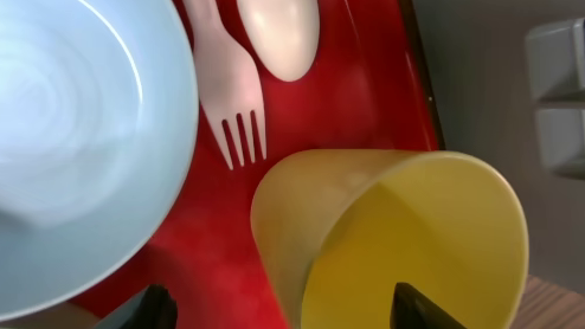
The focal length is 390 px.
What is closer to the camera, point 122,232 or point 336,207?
point 336,207

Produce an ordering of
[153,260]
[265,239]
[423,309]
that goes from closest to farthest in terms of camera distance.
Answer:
[423,309] < [265,239] < [153,260]

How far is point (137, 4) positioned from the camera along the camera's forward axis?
114mm

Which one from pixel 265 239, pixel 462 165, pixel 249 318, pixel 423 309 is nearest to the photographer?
pixel 423 309

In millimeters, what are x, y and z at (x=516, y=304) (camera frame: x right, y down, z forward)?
(67, 42, 115)

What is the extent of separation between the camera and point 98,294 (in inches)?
6.07

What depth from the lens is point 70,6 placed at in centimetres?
13.1

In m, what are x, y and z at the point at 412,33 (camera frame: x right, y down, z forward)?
(0.057, -0.063, 0.185)

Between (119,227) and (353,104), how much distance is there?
0.370ft

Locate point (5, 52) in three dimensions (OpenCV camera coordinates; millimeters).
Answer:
(-98, -38, 128)

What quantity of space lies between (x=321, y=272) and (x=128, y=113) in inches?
3.95

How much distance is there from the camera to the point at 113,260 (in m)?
0.11

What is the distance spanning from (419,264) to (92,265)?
0.11m

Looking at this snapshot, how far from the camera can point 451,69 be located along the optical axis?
18.1 centimetres

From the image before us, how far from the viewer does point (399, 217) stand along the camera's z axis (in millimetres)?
150

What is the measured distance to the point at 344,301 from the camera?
0.479 feet

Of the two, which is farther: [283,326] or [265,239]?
[283,326]

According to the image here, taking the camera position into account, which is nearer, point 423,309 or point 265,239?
point 423,309

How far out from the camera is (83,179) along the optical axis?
0.474 ft

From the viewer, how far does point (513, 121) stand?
0.17 meters

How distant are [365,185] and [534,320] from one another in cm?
24.7

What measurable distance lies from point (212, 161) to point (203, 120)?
0.02 m

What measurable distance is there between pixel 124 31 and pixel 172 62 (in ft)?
0.11
